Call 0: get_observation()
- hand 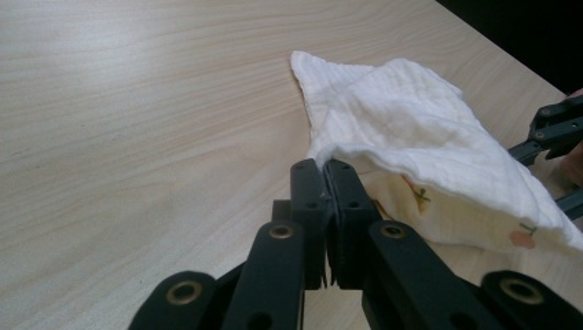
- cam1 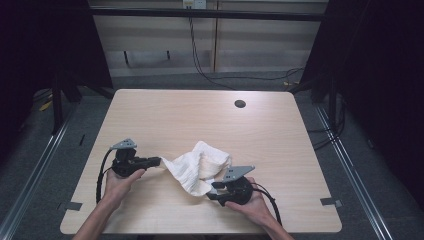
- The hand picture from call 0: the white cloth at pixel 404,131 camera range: 17.0 cm
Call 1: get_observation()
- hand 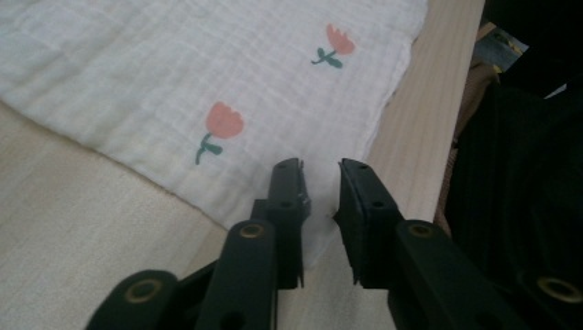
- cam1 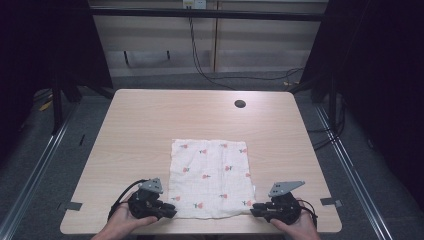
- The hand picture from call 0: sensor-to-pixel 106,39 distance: 19.7 cm
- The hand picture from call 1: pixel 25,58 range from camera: 10.4 cm
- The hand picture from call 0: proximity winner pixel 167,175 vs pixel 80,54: pixel 167,175
